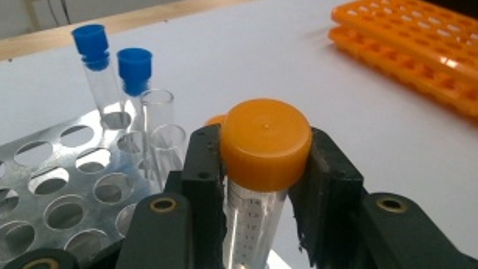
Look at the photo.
**Question:** If a waterline drawn on the image rose steadily from its bottom edge, which of the orange-capped tube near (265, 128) or the blue cap near (134, 58) would it reach first?
A: the orange-capped tube
B: the blue cap
**Answer:** A: the orange-capped tube

**Question:** Lowering the maximum range of a depth filter until one of the blue cap near (134, 58) or the orange-capped tube is dropped, which goes first?
A: the orange-capped tube
B: the blue cap
**Answer:** B: the blue cap

**Question:** Working right-to-left across the frame, which of the orange-capped tube and the blue cap near (134, 58) gets handled last, the blue cap near (134, 58) or the orange-capped tube?
A: the blue cap
B: the orange-capped tube
**Answer:** A: the blue cap

**Question:** To crop this photo so the orange-capped tube is cut out but the blue cap near (134, 58) stays in, which side should be trimmed: right or left?
A: left
B: right
**Answer:** B: right

**Question:** If the photo is rotated 90 degrees clockwise, which ends up farther left: the orange-capped tube or the blue cap near (134, 58)?
A: the blue cap
B: the orange-capped tube
**Answer:** B: the orange-capped tube

**Question:** Compared with the left side of the image, does the right side show more or less of the orange rack near (467, 62)?
A: more
B: less
**Answer:** A: more

